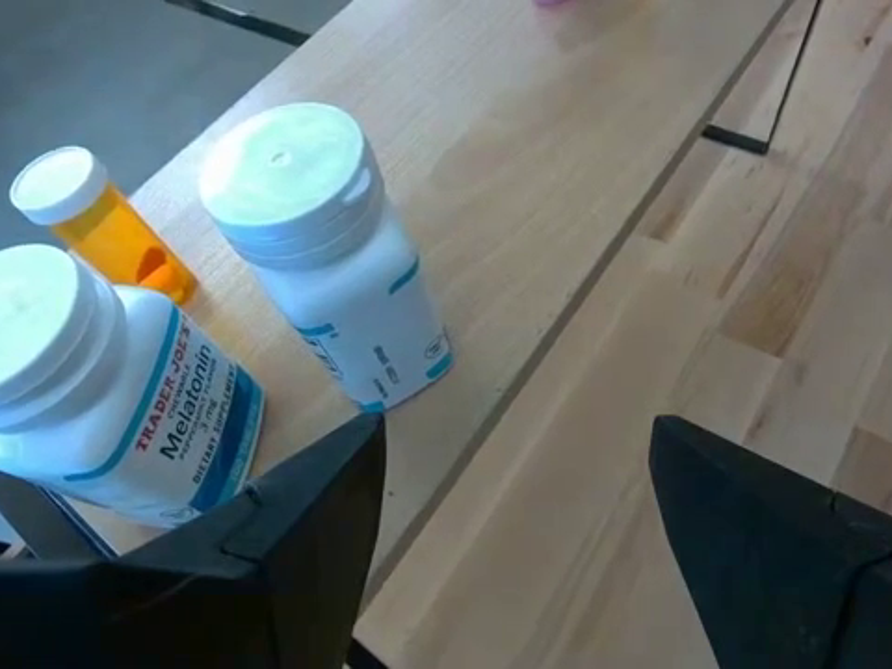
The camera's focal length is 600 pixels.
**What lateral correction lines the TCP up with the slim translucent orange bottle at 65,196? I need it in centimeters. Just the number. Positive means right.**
-13.2

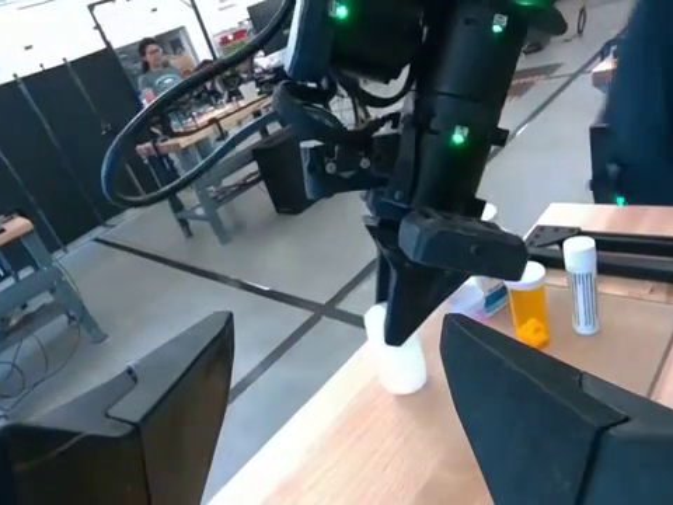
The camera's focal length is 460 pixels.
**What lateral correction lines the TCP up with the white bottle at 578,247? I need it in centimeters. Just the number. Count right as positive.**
+16.5

